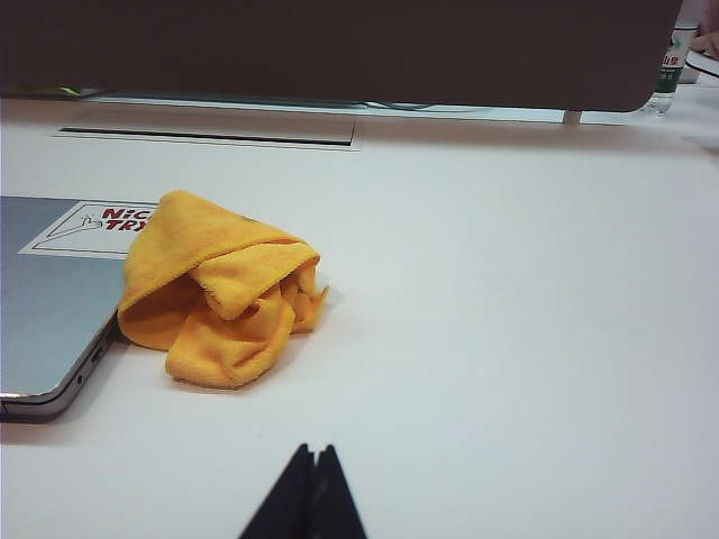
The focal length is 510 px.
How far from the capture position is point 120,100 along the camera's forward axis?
776mm

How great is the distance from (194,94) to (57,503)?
2.133 ft

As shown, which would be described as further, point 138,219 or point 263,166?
point 263,166

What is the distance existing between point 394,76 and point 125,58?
381 millimetres

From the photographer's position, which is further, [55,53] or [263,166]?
[55,53]

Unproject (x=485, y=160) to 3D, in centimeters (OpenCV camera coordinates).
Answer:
(14.5, -13.0, 61.7)

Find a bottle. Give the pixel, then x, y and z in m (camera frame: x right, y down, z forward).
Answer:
(671, 67), at (0.450, -0.295, 0.755)

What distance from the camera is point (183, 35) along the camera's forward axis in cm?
70.1

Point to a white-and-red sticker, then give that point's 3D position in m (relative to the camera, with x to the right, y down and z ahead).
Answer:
(96, 228), at (-0.212, -0.031, 0.404)

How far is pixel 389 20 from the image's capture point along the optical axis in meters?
0.677

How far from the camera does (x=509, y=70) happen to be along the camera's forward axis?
70.9 centimetres

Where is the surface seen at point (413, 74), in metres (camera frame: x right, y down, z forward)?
(0.067, -0.271, 0.718)

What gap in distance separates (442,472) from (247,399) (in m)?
0.112

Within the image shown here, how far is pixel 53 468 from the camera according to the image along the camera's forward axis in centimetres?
24.2

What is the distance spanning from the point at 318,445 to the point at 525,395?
0.398ft

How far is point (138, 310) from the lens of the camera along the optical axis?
32.0 cm

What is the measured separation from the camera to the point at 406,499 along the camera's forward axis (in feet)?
0.771

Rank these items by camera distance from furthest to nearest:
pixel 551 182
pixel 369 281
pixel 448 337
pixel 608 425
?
pixel 551 182 → pixel 369 281 → pixel 448 337 → pixel 608 425

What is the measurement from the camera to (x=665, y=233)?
473mm
